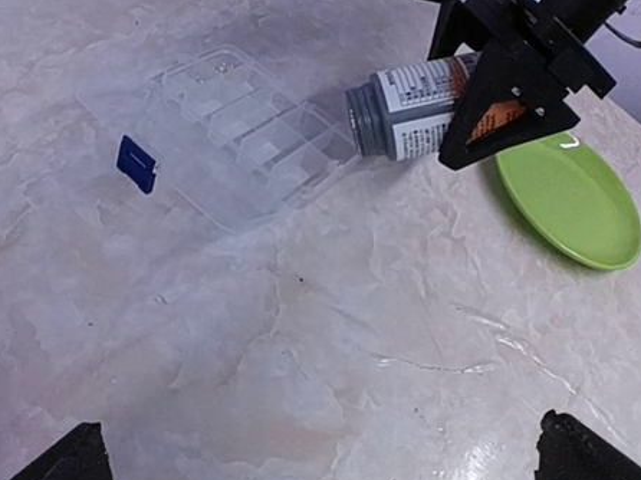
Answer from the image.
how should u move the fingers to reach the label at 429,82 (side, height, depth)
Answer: Right: 60 mm / up: 28 mm / forward: 205 mm.
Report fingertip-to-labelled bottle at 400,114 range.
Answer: 202 mm.
